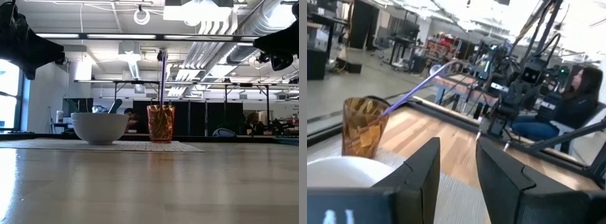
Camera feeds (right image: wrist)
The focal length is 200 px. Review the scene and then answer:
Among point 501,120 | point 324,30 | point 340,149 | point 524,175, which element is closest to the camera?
point 524,175

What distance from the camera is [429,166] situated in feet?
0.232

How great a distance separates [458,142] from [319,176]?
452mm

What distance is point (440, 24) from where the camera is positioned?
15.731ft

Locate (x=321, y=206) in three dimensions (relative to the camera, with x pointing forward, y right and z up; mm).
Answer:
(33, -23, -16)

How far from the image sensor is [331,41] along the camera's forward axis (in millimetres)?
3802

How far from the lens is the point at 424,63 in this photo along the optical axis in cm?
515.1

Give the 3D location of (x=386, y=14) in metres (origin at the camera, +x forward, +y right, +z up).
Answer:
(4.953, -1.747, 2.463)

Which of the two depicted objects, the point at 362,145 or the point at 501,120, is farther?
the point at 501,120

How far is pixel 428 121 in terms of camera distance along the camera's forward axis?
2.450ft

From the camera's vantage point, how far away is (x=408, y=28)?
497.5cm

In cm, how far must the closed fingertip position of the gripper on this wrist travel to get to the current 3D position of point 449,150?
48.6

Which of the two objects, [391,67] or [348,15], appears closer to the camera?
[348,15]

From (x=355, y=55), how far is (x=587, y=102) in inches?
200.56

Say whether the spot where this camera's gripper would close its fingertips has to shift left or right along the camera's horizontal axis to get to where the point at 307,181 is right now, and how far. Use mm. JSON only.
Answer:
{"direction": "left", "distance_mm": 189}

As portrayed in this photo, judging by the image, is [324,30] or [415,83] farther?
[415,83]

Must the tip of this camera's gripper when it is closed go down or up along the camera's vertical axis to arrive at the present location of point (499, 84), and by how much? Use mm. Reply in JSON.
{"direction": "up", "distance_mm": 97}

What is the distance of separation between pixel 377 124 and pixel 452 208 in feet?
0.688

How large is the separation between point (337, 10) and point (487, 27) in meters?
3.183

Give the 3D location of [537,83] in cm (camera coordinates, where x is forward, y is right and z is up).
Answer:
(56.3, 21.8, 7.7)

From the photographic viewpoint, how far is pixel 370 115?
1.158 feet

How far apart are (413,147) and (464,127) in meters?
0.305

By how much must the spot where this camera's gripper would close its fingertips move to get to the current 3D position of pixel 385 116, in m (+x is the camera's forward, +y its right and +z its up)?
(0.267, -0.139, 0.011)

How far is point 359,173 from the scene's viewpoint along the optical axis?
0.920 feet

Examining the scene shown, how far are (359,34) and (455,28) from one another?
233.6cm

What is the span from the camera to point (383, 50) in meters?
5.225

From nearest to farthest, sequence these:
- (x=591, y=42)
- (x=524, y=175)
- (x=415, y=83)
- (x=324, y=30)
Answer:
(x=524, y=175), (x=324, y=30), (x=591, y=42), (x=415, y=83)
